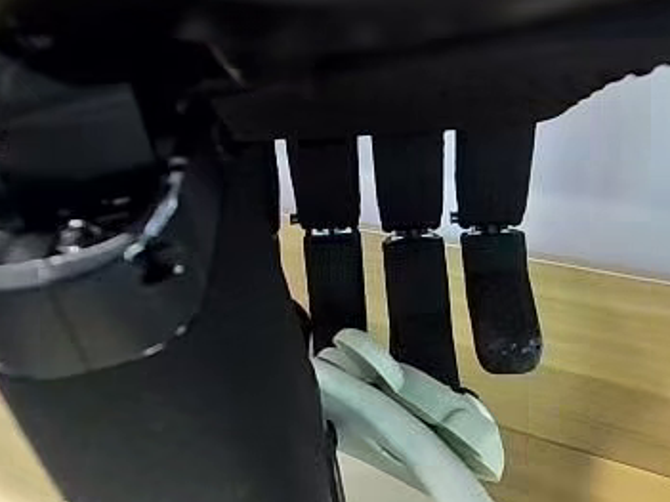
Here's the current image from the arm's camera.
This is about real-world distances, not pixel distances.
1. Any idea how far pixel (447, 411) is from pixel (403, 312)? Tell me briefly.
Looks like 45mm.
2. Any idea how far pixel (212, 432) is from pixel (329, 69)? Tell me briefly.
Looks like 42mm.
3. Any idea how far pixel (226, 109) is from pixel (537, 468)? Tell me briefly.
Looks like 191mm.
4. Find the depth of pixel (403, 312). Tell me briefly.
Approximately 150mm.
